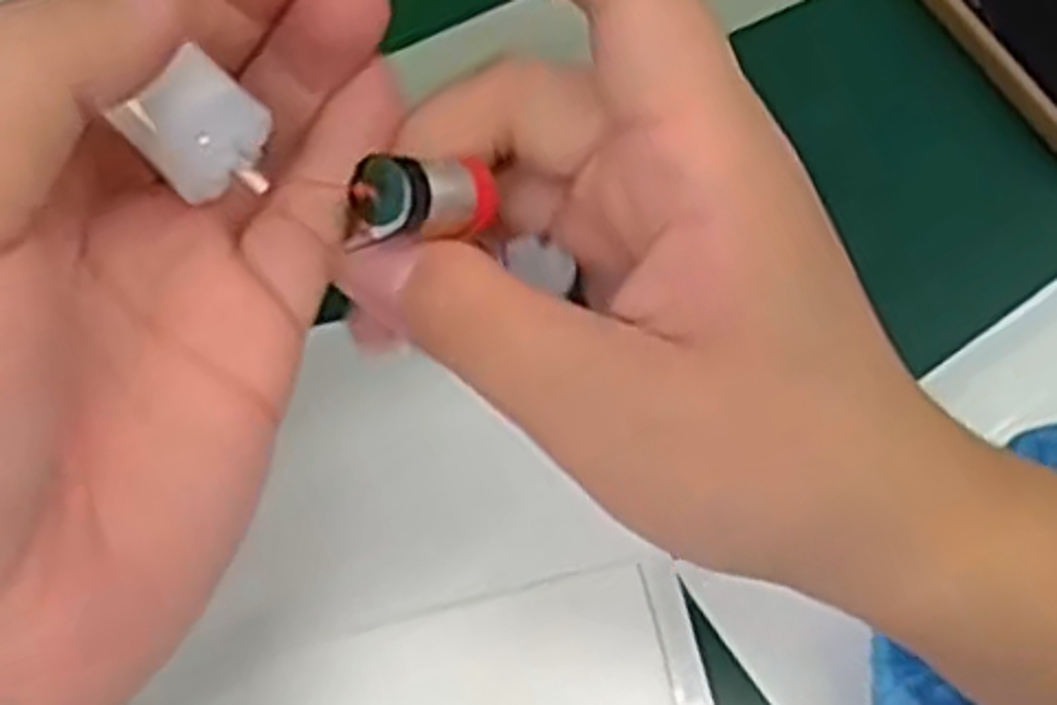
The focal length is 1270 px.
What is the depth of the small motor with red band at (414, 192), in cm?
23.5
